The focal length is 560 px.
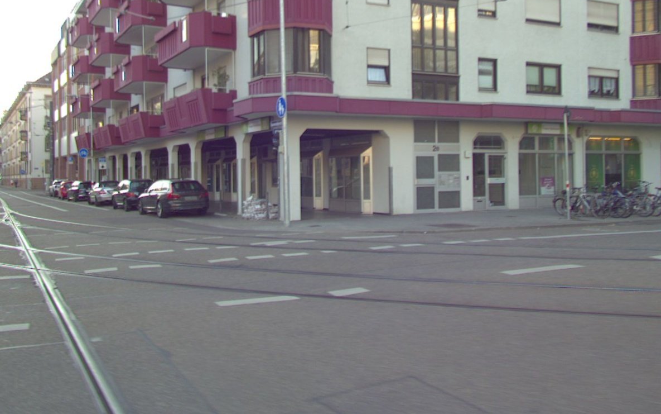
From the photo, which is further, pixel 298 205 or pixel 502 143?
pixel 502 143

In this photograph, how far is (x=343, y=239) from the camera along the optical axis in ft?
43.0

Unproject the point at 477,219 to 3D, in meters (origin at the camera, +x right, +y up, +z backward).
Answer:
(4.53, -0.36, -17.94)

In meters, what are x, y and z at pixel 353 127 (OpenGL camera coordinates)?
(0.74, 2.62, -18.93)

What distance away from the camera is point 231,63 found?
2090 centimetres

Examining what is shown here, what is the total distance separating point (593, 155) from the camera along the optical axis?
24.5 metres

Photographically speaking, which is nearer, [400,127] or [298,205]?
[298,205]

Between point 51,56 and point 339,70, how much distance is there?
55.5m

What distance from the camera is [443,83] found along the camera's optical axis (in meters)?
21.5

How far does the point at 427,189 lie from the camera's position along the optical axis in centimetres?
2043

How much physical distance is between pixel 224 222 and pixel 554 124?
13708mm

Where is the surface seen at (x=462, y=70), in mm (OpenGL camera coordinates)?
(4862, 4971, -20987)

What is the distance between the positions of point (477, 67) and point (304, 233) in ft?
35.1

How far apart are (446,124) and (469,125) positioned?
108 centimetres

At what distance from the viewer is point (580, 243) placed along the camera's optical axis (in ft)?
40.0

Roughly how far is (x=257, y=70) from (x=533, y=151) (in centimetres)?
1165

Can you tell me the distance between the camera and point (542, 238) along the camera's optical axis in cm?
1350

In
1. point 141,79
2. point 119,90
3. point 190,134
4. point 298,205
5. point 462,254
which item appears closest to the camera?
point 462,254

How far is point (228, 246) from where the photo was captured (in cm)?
1196

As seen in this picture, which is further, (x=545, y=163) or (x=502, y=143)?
(x=502, y=143)

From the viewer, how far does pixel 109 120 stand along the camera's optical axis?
127 ft

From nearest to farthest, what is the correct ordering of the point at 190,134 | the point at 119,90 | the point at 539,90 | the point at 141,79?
the point at 539,90 → the point at 190,134 → the point at 141,79 → the point at 119,90

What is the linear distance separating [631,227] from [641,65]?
44.9 feet
